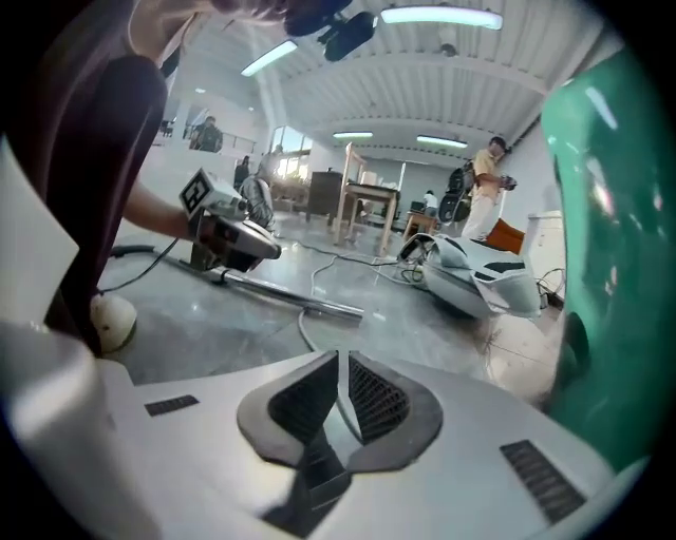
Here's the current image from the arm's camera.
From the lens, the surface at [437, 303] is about 0.51 m away.
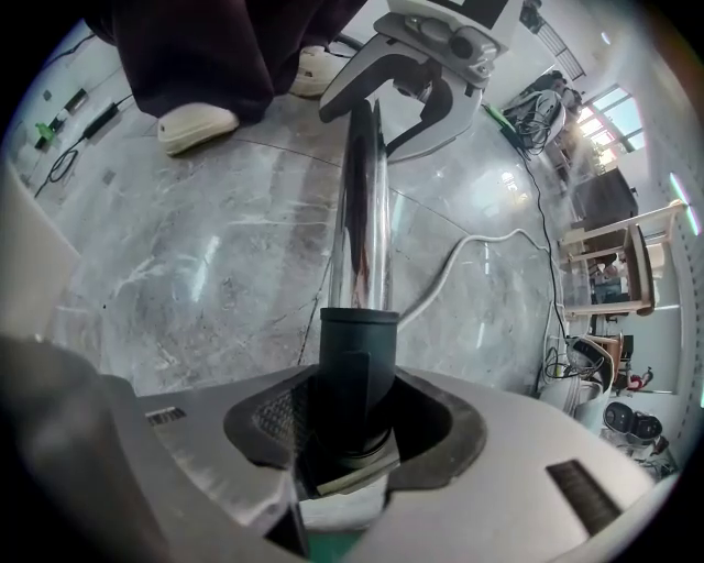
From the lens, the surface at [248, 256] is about 0.14 m away.
